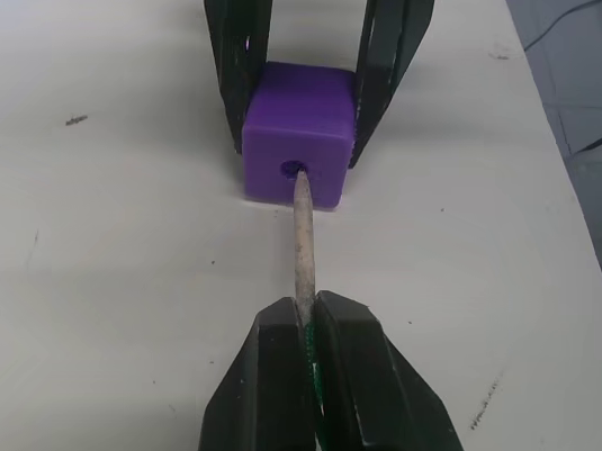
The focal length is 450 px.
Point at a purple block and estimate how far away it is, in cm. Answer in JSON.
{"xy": [298, 124], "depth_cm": 11.2}
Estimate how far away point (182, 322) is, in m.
0.117
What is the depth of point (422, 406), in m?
0.066
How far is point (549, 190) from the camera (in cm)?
13.8
